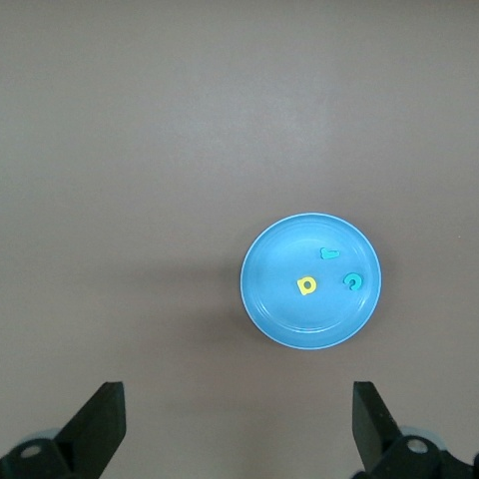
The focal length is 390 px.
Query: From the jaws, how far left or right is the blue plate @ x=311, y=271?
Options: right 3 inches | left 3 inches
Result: right 3 inches
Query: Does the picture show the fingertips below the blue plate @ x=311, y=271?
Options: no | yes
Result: yes
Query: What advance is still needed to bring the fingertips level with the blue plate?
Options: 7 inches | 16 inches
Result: 16 inches
